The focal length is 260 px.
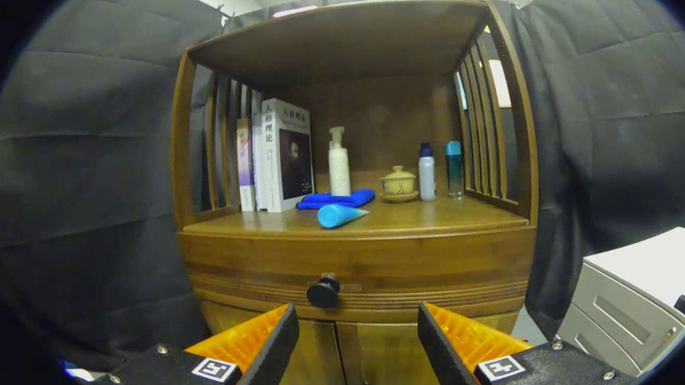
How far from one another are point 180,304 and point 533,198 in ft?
3.95

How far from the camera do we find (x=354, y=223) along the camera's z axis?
14.53 inches

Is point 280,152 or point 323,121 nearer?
point 280,152

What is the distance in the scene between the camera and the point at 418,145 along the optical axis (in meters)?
0.64

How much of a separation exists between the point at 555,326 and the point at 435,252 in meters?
1.22

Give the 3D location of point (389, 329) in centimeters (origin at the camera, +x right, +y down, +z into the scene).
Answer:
(6.2, 21.3, 30.5)

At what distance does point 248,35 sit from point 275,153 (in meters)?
0.28

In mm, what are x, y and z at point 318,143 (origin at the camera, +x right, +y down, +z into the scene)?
(-66, -152, 688)

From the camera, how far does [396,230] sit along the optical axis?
12.14 inches

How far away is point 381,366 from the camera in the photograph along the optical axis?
1.036ft

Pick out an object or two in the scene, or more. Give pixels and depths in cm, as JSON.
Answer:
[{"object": "pump bottle", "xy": [338, 162], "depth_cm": 57.6}, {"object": "blue tapered tube", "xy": [339, 215], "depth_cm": 33.9}, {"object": "round dark knob", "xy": [323, 291], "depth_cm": 28.1}]

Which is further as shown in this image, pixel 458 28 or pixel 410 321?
pixel 458 28

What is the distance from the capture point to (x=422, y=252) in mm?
290

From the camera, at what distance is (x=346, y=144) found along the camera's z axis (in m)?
0.67

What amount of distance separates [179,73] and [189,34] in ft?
3.49

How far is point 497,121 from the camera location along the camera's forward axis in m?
0.35

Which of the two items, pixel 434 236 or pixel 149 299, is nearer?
pixel 434 236

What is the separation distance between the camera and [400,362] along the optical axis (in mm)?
308
